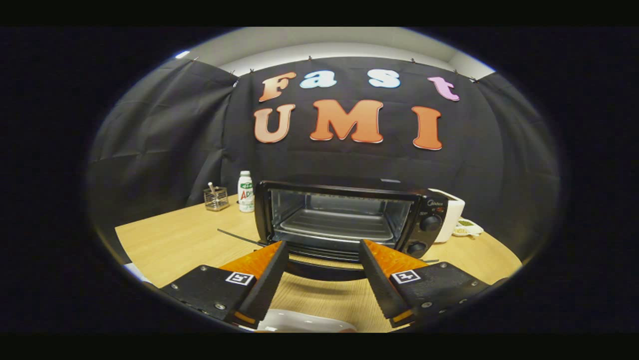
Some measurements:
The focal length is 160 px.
(1) So how far away from us is the bottle at (245, 191) in this picture? Tell me briefly.
Solution: Somewhere near 578 millimetres.
(2) How far does the bottle at (245, 191) sit from the spot at (272, 106)? Tell me briefly.
Solution: About 635 millimetres apart.
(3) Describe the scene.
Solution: A black toaster oven with its door open sits on a light wooden table, with a white bottle and a small holder to its left. Behind it hangs a black curtain with colourful letters on it. Two gripper fingers with orange parts and square markers reach in from the bottom.
(4) Taking depth into account, what's the distance between the spot at (296, 205) and the point at (337, 225)? Tell me briefly.
Solution: My estimate is 137 millimetres.
(5) Does the camera see the point at (337, 225) at a greater distance than the spot at (272, 106)? Write 1 for yes and 0 for no.
Solution: 0
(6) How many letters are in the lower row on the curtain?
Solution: Three
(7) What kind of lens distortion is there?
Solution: Strong fisheye, with dark corners
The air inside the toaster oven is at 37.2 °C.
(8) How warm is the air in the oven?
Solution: The air inside the toaster oven is at 37.2 °C.
